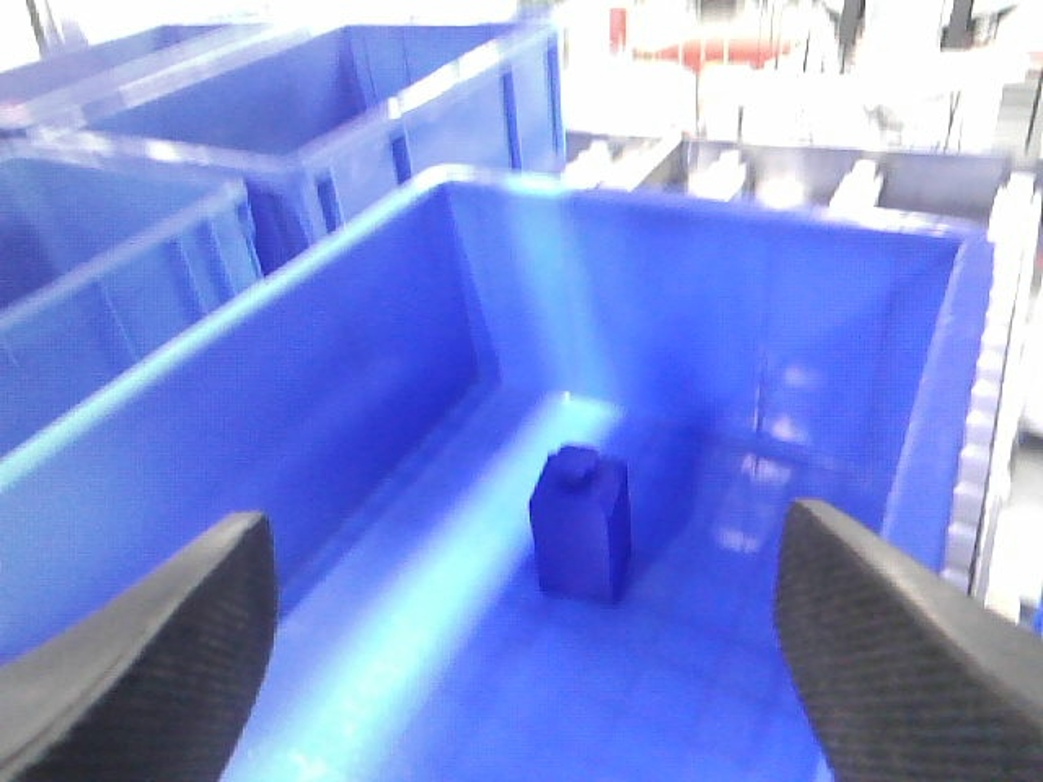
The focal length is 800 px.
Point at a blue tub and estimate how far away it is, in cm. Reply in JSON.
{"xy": [118, 259], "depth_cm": 53.1}
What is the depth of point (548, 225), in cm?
53.3
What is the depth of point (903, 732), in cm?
8.7
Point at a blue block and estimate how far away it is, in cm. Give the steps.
Position in the image: (580, 504)
Opposite edges: (532, 522), (628, 522)
Apparent size = 628 - 532 = 96 px
Actual size ≈ 5.3 cm
Distance from the camera = focal length · actual size / apparent size = 800 · 5.3 / 96 = 44.2 cm
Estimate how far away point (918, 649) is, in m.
0.084
